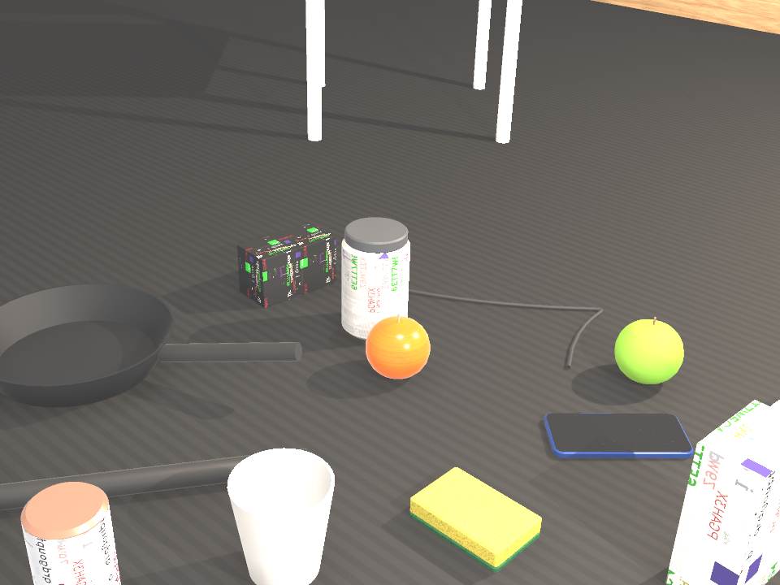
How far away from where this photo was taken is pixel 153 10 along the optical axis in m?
2.898

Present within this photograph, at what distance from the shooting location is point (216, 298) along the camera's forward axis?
4.235 feet

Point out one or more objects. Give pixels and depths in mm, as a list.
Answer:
- phone (617, 435): 1025 mm

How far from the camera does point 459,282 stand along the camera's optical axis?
53.25 inches

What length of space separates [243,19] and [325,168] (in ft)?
4.148

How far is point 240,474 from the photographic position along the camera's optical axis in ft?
2.707

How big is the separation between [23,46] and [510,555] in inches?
83.61

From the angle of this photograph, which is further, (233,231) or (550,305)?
(233,231)

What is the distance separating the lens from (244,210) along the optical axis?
1.558 metres

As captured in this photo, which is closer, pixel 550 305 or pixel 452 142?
pixel 550 305

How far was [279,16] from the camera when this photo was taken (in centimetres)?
286.5

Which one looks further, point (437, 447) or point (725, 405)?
point (725, 405)

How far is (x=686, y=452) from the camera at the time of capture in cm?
100.3

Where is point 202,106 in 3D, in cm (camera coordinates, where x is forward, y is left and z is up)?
(205.5, 41.0, 40.9)

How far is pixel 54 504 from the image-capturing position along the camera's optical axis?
2.422ft

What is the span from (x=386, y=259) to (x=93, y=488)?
49.5cm

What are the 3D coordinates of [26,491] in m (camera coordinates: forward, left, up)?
(0.898, 0.348, -0.191)

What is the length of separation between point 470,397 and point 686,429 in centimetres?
24.6
